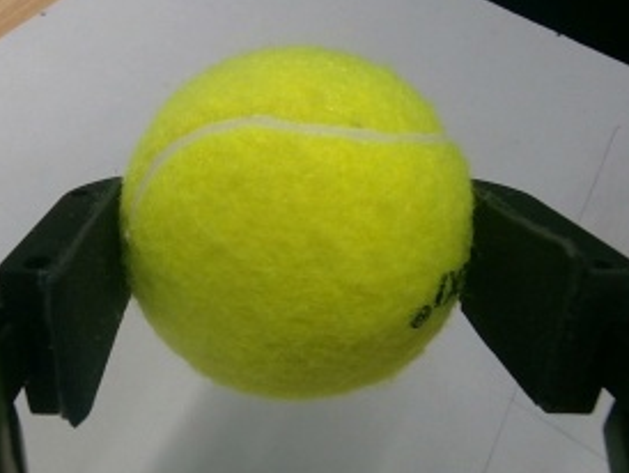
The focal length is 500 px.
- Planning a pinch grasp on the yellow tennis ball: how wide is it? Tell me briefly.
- In reality, the yellow tennis ball is 2.6 in wide.
